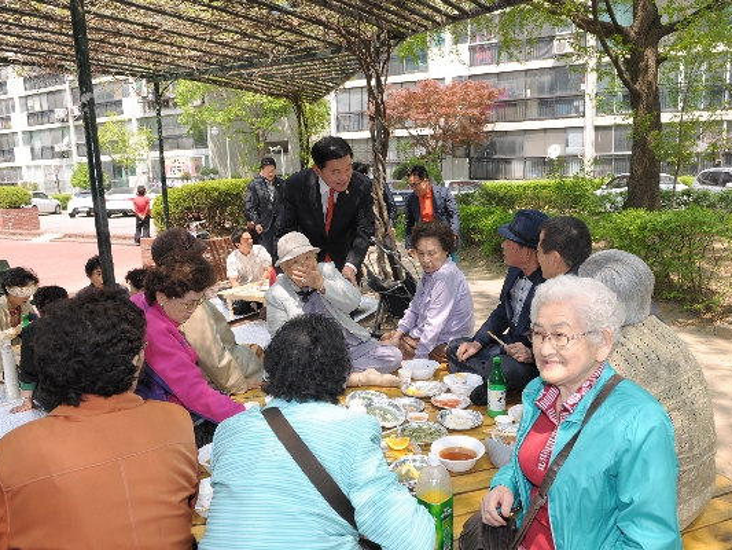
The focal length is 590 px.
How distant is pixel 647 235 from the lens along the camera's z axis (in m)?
7.00

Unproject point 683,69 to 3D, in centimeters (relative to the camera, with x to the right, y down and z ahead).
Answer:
(625, -404, 1147)

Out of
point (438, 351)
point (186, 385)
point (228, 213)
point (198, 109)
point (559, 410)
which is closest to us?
point (559, 410)

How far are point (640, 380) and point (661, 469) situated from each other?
0.54 metres

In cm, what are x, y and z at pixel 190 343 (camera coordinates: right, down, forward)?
(-109, 42, 371)

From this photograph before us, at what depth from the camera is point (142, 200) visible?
16.1 meters

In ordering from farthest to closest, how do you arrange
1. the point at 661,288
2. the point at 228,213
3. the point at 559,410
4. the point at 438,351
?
1. the point at 228,213
2. the point at 661,288
3. the point at 438,351
4. the point at 559,410

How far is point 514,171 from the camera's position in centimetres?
3114

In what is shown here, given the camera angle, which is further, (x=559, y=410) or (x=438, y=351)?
(x=438, y=351)

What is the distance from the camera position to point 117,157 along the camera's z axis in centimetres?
3573

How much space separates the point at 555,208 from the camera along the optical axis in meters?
12.1

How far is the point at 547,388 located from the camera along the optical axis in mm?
2122

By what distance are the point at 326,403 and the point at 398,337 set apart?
2.67 m

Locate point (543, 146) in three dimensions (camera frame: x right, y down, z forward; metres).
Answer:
(9.14, -6.62, 30.25)

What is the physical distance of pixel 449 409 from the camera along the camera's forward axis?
309cm

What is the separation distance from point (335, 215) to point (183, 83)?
75.3ft

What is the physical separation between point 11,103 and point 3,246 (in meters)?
37.9

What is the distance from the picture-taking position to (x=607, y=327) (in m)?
1.92

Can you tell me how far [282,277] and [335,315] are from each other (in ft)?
1.52

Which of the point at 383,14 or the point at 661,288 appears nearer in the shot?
the point at 383,14

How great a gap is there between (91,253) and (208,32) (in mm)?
12431

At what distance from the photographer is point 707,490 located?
2.27 metres

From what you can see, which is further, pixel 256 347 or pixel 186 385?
pixel 256 347
